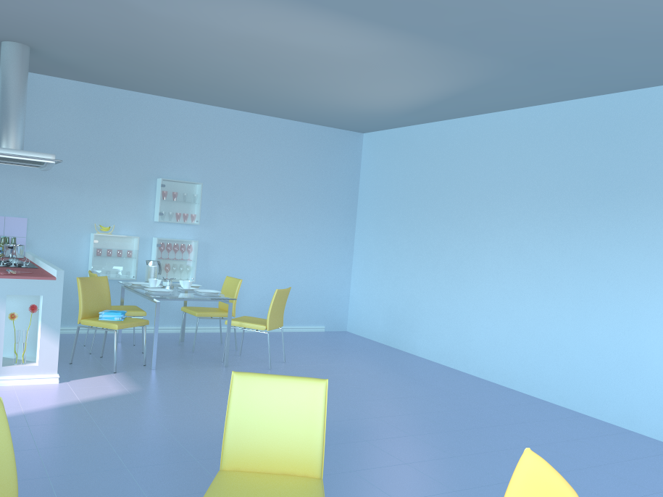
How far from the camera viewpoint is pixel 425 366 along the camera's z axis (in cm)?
629

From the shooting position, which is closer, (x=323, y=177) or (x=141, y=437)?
(x=141, y=437)

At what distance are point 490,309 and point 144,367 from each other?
3.09 meters

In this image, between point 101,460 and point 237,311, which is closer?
point 101,460

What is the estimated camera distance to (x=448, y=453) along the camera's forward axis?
146 inches

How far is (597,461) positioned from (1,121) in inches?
192

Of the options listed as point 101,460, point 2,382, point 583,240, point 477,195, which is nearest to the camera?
point 101,460

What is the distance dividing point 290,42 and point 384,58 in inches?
27.5

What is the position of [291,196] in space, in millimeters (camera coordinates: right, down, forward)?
(-472, -612, 7606)

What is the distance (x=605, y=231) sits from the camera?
4935mm

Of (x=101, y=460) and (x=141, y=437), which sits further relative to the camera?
(x=141, y=437)

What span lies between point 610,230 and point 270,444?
11.9 ft

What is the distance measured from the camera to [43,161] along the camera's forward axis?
489 centimetres

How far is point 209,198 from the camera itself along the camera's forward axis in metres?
7.07

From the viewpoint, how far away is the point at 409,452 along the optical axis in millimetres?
3683

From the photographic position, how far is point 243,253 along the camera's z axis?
288 inches

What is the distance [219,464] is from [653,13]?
128 inches

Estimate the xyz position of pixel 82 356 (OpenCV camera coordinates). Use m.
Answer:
(-2.11, 0.92, 5.40)

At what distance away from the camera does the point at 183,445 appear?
3.47 metres

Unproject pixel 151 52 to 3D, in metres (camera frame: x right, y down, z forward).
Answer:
(-1.40, -1.52, 4.99)

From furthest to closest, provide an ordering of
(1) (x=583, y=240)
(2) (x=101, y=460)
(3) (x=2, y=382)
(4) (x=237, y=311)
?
1. (4) (x=237, y=311)
2. (1) (x=583, y=240)
3. (3) (x=2, y=382)
4. (2) (x=101, y=460)

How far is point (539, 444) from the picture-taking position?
13.3ft

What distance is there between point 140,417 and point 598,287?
3424 millimetres
